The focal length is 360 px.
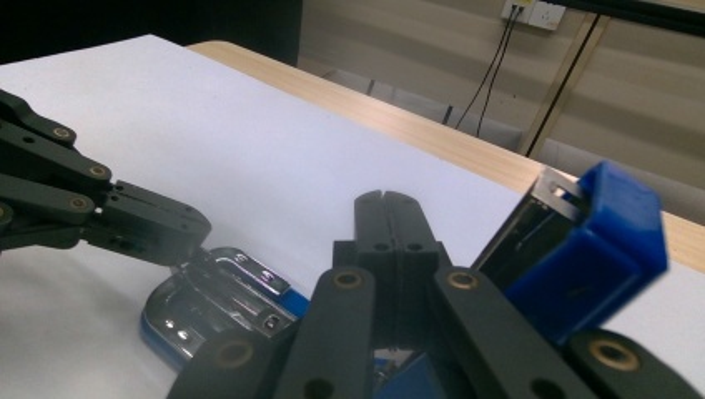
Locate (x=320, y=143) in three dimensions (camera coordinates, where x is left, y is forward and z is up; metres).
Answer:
(0.026, 0.299, 0.046)

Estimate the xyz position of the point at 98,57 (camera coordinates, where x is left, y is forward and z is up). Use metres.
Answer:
(0.267, 0.378, 0.149)

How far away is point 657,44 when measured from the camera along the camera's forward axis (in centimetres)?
102.2

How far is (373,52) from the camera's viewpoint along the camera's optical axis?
1391mm

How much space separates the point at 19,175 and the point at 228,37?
0.949 meters

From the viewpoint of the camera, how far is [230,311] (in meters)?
0.148

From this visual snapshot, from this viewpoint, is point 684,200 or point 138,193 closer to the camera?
point 138,193

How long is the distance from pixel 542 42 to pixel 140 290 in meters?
1.315

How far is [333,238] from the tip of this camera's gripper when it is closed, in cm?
11.2

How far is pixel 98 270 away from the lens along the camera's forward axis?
185 mm

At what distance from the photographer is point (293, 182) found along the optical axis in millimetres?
258

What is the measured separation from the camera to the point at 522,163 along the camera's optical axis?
35.4 centimetres

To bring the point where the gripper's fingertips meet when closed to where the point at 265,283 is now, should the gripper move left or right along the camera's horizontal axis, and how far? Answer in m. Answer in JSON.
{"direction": "left", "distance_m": 0.050}

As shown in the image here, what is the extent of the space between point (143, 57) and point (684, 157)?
145.1 cm

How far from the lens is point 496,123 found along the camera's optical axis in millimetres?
1361

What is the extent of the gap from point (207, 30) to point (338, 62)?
0.680m

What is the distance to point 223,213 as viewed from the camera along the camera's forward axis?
227 millimetres

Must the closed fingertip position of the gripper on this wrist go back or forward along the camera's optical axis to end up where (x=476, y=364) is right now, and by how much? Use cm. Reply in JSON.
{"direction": "back", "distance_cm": 6.2}

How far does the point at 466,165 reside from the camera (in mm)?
341

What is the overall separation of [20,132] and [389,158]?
22.2 cm

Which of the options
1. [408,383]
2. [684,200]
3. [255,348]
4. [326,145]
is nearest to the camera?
[255,348]

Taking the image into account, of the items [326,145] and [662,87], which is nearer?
[326,145]

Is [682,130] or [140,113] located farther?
[682,130]

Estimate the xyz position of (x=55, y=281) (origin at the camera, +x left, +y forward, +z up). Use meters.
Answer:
(0.146, 0.177, -0.041)

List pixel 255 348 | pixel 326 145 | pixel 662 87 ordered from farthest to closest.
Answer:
pixel 662 87, pixel 326 145, pixel 255 348

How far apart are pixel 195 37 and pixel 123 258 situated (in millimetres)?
844

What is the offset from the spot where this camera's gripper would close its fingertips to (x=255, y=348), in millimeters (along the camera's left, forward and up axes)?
(23, -59, -16)
